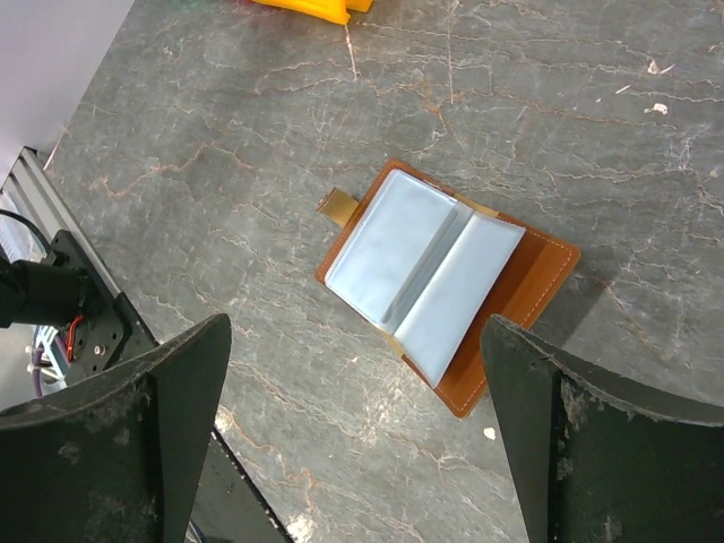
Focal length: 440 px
[request] Report the depth value at the spot at pixel (238, 403). Use meters. No need to be exact.
[reply] 0.35 meters
[request] What is the distance between the camera and the spot at pixel (37, 283)? Use meters. No need to be exact.
[reply] 0.42 meters
[request] hey which is further back, the spot at pixel (427, 171) or the spot at pixel (268, 182)
[reply] the spot at pixel (268, 182)
[request] Taking depth into account, what's the distance between the spot at pixel (100, 217) and the spot at pixel (696, 57)? Use meters. No need to be exact.
[reply] 0.55 meters
[request] From this vantage point, how far off is the spot at pixel (88, 272)? Use meters. No need to be exact.
[reply] 0.47 meters
[request] What's the range from the camera to the spot at pixel (696, 57)? Use meters. No need to be exact.
[reply] 0.24 meters
[request] What's the length of the vector from the spot at pixel (268, 182) to the spot at pixel (427, 171)? Use meters. No need to be exact.
[reply] 0.14 meters
[request] How far from the camera would you say the spot at pixel (100, 217) is? Use meters. No need to be exact.
[reply] 0.50 meters
